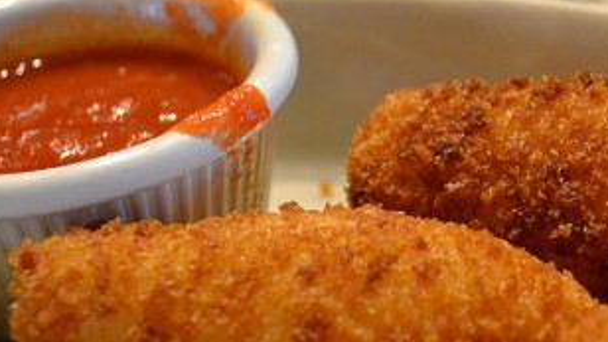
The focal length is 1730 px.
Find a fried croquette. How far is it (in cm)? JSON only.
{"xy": [295, 339], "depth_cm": 25.8}
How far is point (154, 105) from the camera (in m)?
0.317
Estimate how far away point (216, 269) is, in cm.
26.8
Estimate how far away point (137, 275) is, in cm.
26.8
